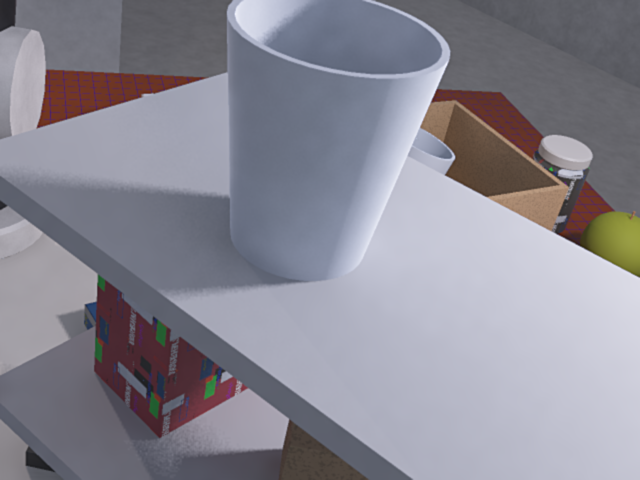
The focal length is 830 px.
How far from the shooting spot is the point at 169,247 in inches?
13.49

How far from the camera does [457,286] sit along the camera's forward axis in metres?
0.357

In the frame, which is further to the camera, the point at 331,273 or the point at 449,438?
the point at 331,273

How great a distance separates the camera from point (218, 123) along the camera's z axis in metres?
0.439

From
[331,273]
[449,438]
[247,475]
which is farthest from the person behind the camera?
[247,475]

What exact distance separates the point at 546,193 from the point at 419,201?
1.583 ft

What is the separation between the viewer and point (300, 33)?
0.347m

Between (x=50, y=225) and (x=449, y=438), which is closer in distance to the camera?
(x=449, y=438)

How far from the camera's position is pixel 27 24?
221.0 centimetres

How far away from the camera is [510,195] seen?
83.2 cm

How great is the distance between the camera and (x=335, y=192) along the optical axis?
12.21 inches

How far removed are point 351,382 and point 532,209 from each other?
1.986ft

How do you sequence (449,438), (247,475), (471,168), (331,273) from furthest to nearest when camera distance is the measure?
(471,168) → (247,475) → (331,273) → (449,438)

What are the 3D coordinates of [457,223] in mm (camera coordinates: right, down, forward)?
(66, -8, 399)

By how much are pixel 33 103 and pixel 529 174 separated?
51.4 cm

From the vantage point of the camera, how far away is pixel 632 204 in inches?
117.56

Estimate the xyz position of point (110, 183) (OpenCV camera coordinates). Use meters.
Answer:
(-0.094, -0.025, 0.374)

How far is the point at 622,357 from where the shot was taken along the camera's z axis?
337 millimetres

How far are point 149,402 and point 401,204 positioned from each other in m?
0.171

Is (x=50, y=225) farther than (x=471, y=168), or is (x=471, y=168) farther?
(x=471, y=168)

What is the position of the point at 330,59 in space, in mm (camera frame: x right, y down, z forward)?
(4, -77, 355)

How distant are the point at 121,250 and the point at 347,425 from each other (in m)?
0.120

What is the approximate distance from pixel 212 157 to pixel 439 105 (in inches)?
24.37
